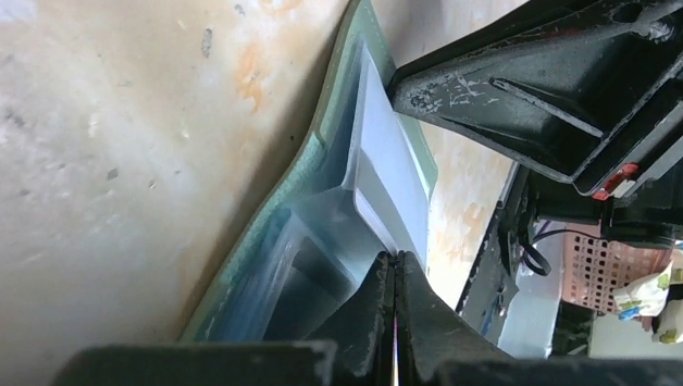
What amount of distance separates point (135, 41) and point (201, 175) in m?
0.030

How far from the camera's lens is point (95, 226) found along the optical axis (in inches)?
3.50

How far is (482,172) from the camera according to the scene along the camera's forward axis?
0.312m

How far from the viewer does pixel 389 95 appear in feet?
0.553

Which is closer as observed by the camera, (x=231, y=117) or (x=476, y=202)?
(x=231, y=117)

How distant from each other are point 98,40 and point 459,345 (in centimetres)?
8.0

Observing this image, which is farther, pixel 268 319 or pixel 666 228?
pixel 666 228

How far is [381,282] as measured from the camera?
0.114m

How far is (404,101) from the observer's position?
0.166 meters

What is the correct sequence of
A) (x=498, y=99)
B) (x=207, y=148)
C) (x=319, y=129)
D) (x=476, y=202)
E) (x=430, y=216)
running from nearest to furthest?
1. (x=207, y=148)
2. (x=319, y=129)
3. (x=498, y=99)
4. (x=430, y=216)
5. (x=476, y=202)

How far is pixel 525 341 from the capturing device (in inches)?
21.69

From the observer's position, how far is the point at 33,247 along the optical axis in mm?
81

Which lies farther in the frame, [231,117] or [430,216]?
[430,216]

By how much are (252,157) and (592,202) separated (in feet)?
1.194

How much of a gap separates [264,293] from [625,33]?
145mm

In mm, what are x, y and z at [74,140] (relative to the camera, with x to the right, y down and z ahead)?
(-44, -9, 84)

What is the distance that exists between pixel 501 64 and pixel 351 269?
3.42 inches

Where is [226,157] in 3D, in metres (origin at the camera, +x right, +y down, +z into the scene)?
(-0.026, -0.008, 0.114)

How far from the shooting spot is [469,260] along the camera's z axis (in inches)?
12.32

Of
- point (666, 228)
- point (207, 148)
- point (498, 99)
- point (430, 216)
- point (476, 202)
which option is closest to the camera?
point (207, 148)

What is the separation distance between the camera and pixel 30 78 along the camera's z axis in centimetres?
7.8

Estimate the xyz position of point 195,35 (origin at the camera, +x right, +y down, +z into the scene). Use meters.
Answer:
(-0.030, -0.033, 0.103)

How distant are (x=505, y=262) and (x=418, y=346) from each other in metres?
0.335
